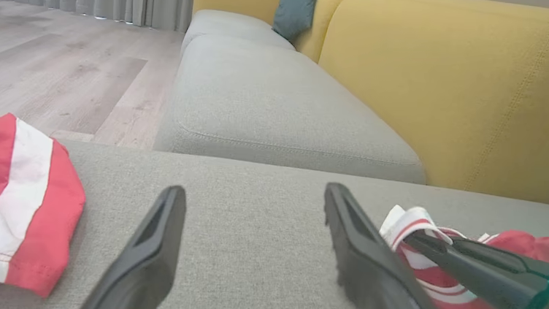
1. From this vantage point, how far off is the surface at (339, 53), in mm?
1443 mm.
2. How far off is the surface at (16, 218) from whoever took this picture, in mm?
259 mm.
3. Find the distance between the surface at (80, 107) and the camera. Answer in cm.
142.1 cm.
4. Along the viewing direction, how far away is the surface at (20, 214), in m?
0.264 m.
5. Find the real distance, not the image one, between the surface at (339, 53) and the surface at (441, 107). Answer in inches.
27.8 in.
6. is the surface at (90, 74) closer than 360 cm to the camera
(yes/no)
Yes.
